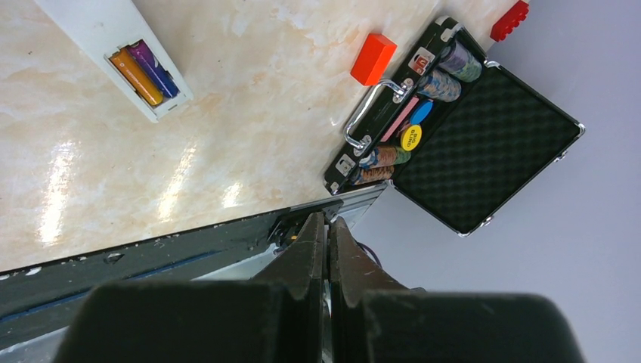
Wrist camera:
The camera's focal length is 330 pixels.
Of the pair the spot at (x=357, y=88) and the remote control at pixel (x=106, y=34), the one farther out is the spot at (x=357, y=88).
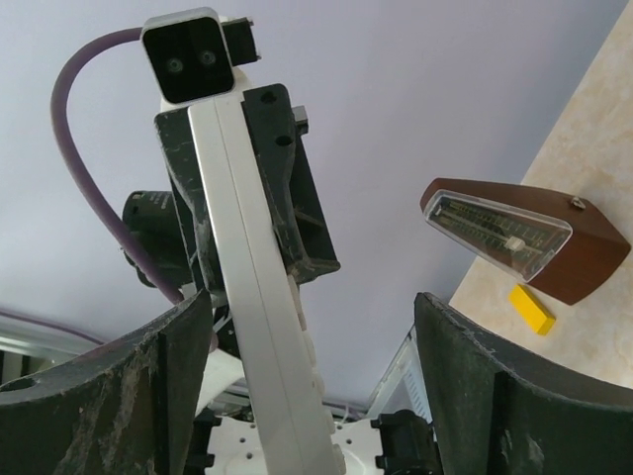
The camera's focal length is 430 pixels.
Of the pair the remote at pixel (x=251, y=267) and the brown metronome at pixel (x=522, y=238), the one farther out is the brown metronome.
